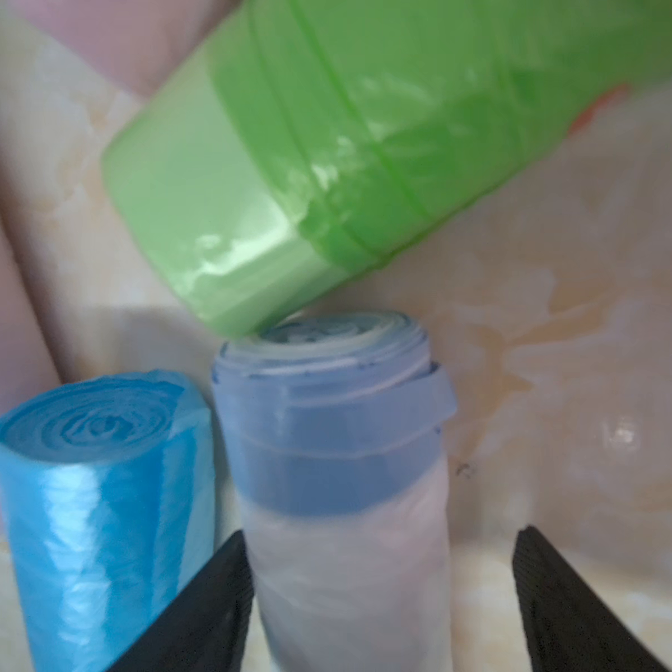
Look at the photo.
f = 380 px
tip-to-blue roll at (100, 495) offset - left by 6.5 cm, up by 1.8 cm and forward by 0.0 cm
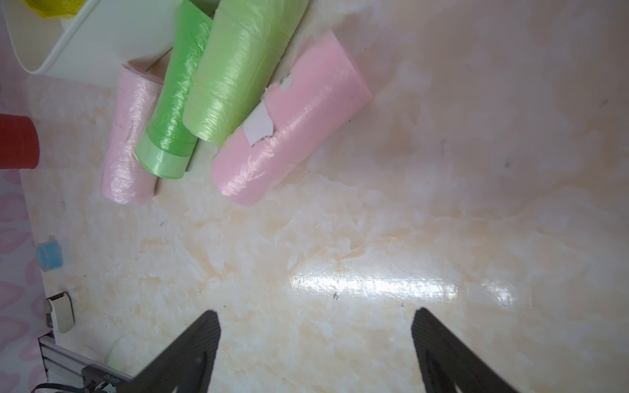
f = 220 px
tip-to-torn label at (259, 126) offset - left by 3.7 cm, up by 6.1 cm and forward by 9.4 cm
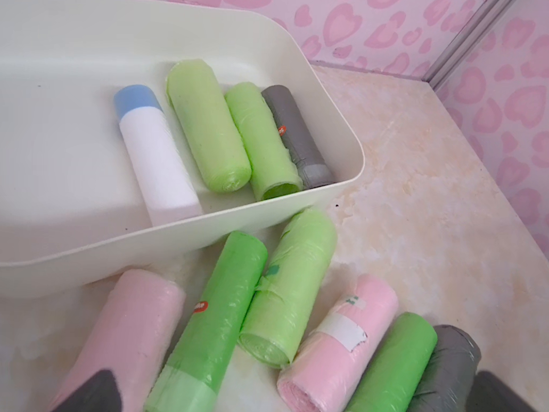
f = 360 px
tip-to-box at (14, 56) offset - left by 27.2 cm, up by 3.6 cm and forward by 30.5 cm
